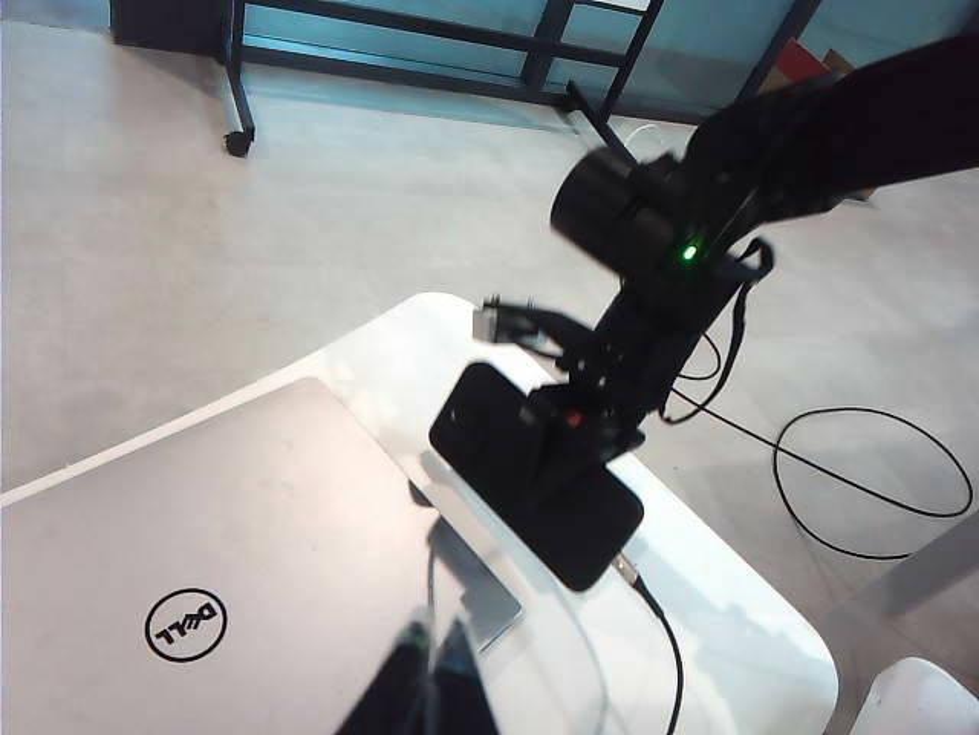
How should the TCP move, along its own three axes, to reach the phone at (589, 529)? Right 2 inches / down 9 inches / forward 11 inches.
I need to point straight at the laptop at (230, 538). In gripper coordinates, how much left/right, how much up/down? Left 6 inches / down 8 inches.
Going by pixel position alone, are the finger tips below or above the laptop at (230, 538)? Below.
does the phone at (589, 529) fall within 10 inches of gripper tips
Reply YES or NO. NO.
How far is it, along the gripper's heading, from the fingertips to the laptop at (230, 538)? 10 inches.
